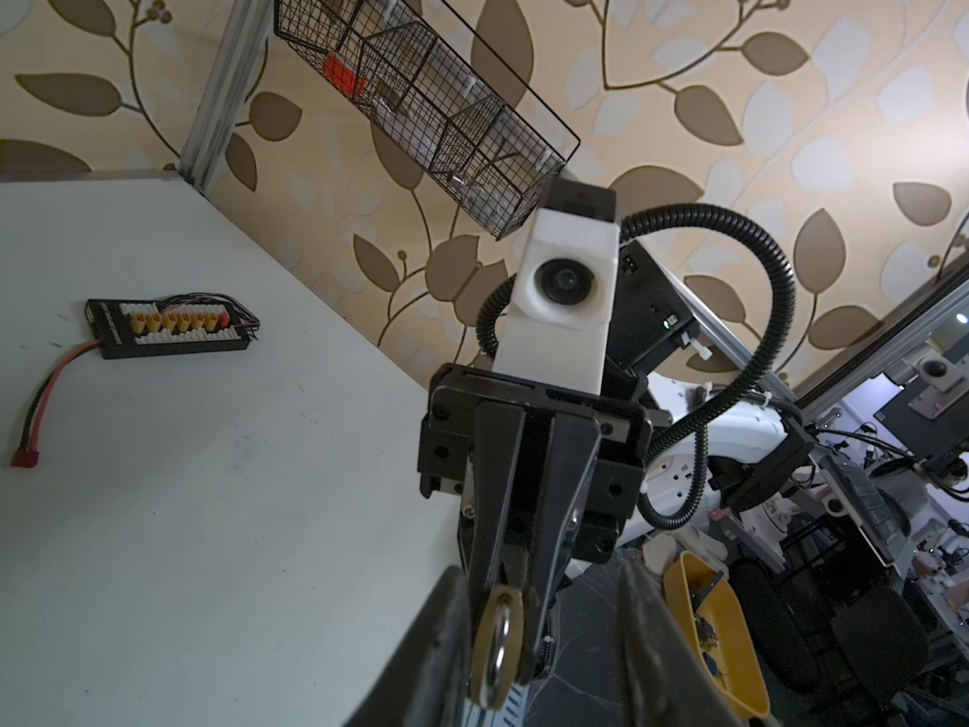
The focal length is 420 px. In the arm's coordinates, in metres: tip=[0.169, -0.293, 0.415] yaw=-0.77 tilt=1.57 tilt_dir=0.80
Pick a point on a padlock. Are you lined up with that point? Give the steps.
Padlock: at (498, 645)
Going straight down, the gripper lands at: (483, 646)
Gap right in the image ~ 0.004 m
Gap up in the image ~ 0.001 m
Image right, in the arm's axes = (cos(yaw), sin(yaw)) = (cos(-0.77), sin(-0.77)) = (0.718, -0.696)
Image up, in the arm's axes = (-sin(yaw), cos(yaw)) = (0.696, 0.718)
Move = gap right * image right + gap up * image up = 0.004 * (0.718, -0.696) + 0.001 * (0.696, 0.718) = (0.004, -0.002) m
Goal = tip + move = (0.169, -0.293) + (0.004, -0.002) = (0.173, -0.295) m
Length of the move = sqrt(0.004**2 + (-0.002)**2) = 0.004 m
Lined up (within 0.02 m)? 0.004 < 0.02, so yes
